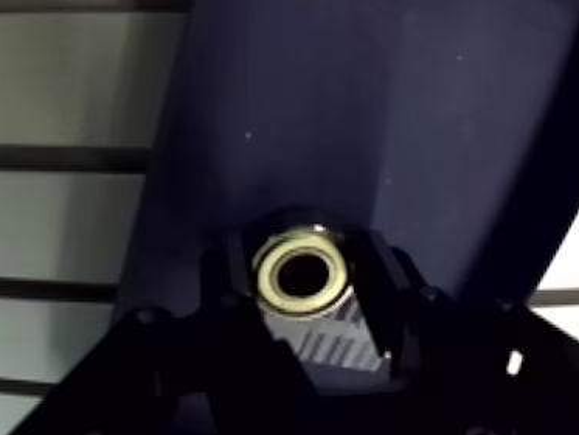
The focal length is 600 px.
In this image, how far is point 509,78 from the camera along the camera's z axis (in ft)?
0.56

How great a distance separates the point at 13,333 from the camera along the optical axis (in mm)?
200

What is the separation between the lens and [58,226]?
18.1 cm

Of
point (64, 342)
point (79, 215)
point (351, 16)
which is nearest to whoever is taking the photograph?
point (351, 16)

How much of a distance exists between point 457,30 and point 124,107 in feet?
0.33

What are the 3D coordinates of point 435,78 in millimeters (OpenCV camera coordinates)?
(44, -40, 169)

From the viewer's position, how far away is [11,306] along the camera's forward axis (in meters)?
0.19

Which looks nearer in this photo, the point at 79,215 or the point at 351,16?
the point at 351,16

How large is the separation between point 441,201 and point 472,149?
1.9cm

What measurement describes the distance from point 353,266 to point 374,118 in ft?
0.15

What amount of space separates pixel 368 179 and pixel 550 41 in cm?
7.3

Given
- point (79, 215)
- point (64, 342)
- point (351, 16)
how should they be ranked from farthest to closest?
point (64, 342)
point (79, 215)
point (351, 16)

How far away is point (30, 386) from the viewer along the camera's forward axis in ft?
0.72

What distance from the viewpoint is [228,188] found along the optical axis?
0.18 meters

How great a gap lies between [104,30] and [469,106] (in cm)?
11.0

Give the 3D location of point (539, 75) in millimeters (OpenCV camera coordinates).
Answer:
(80, -43, 172)

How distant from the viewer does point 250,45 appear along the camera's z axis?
0.16 metres

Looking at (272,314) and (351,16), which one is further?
(272,314)

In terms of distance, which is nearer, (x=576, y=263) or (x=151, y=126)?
(x=151, y=126)

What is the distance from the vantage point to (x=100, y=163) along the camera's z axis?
0.18 meters

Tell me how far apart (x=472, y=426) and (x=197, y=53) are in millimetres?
115

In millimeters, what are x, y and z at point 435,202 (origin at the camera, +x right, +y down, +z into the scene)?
(47, -5, 189)

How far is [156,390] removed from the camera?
124 mm
